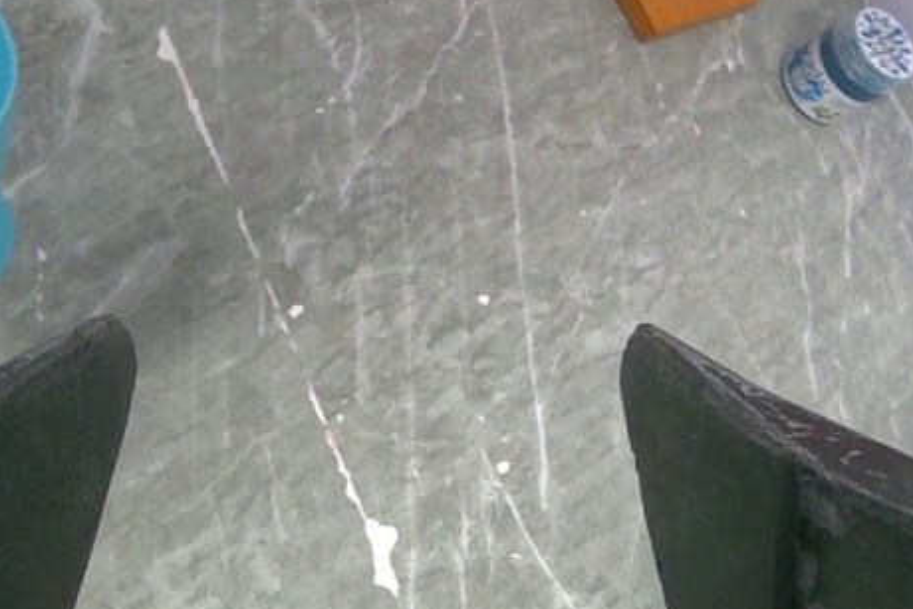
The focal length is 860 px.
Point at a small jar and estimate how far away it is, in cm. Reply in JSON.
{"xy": [852, 66], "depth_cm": 61.3}
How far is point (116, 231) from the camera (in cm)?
43.3
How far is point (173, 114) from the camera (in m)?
0.465
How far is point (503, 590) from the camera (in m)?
0.447
